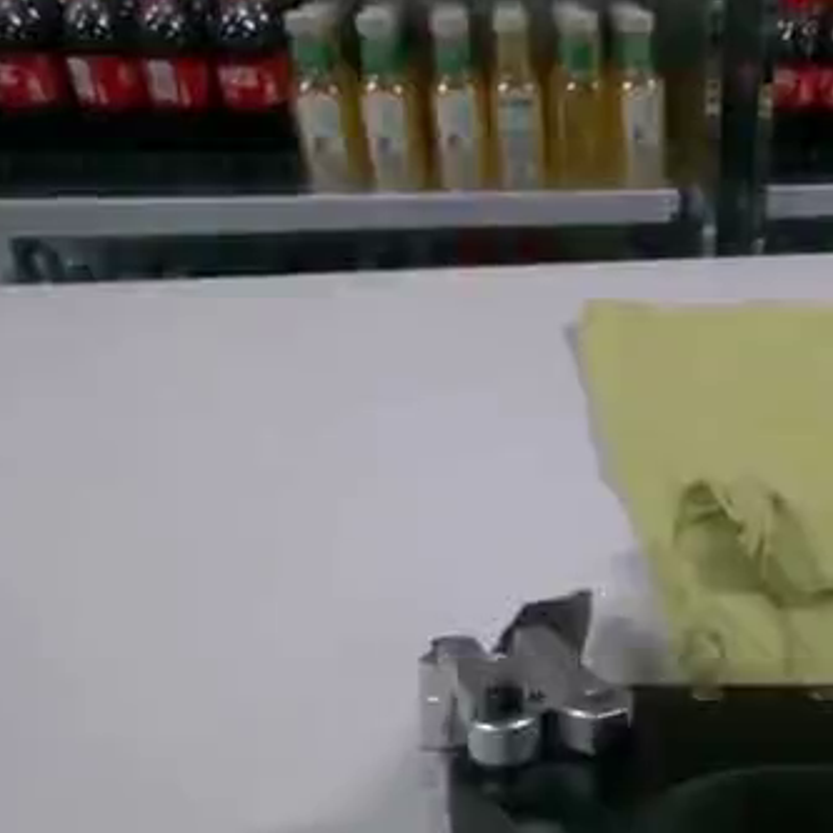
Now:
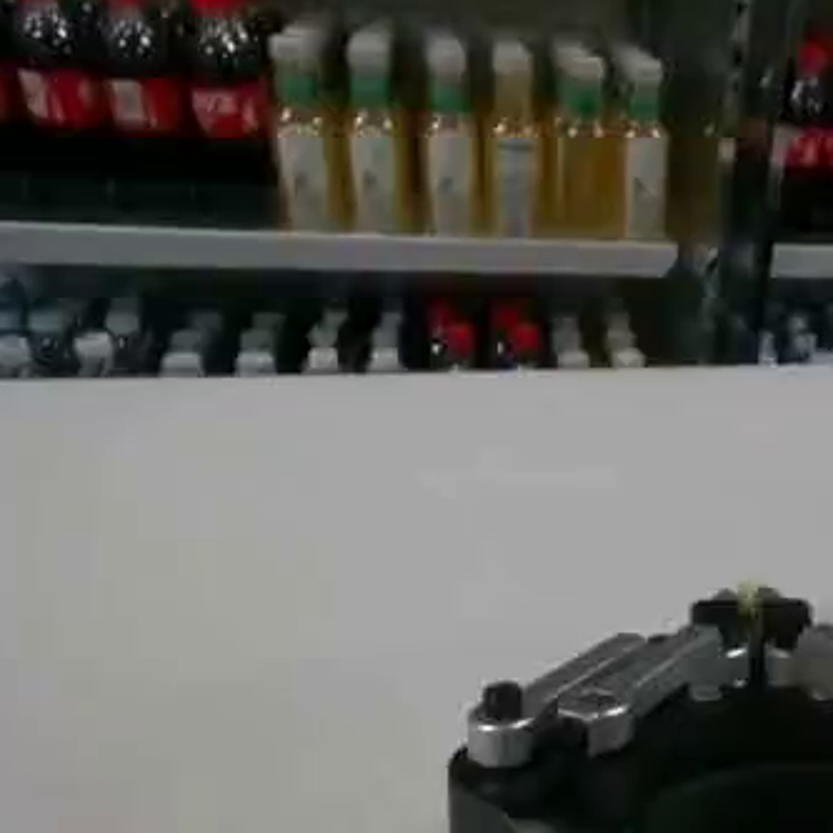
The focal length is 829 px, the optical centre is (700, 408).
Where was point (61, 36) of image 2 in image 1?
[102, 25]
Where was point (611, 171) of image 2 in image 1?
[610, 121]
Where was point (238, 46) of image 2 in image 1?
[257, 23]
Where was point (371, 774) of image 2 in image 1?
[282, 518]
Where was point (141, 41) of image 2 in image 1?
[171, 24]
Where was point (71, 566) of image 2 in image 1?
[66, 397]
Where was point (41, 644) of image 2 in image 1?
[34, 443]
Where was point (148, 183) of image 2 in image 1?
[186, 157]
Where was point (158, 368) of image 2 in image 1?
hidden
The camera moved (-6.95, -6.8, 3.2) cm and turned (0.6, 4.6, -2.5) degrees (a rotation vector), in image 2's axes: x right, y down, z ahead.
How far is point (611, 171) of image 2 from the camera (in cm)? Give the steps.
Match in image 1: (610, 121)
Lens distortion: small
Corrected for the turn = (610, 121) rotated by (-0.6, -4.6, 2.5) degrees = (555, 122)
Shift in x = 555 - 611 = -56 px
Pixels from centre = 555 - 700 = -145 px
Depth = (focal length * move right - pixels from centre * move ahead) / shift = (829 * (-6.95) - (-145) * 3.2) / (-56) = (-5761.55 - (-464)) / (-56) = -5297.55 / (-56) = 94.6 cm
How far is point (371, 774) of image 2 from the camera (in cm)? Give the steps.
Match in image 1: (282, 518)
Lens distortion: small
Corrected for the turn = (282, 518) rotated by (-0.6, -4.6, 2.5) degrees = (189, 511)
Shift in y = 511 - 774 = -263 px
Pixels from centre = 511 - 408 = 103 px
Depth = (focal length * move down - pixels from centre * move ahead) / shift = (829 * (-6.8) - 103 * 3.2) / (-263) = (-5637.2 - 329.6) / (-263) = -5966.8 / (-263) = 22.7 cm
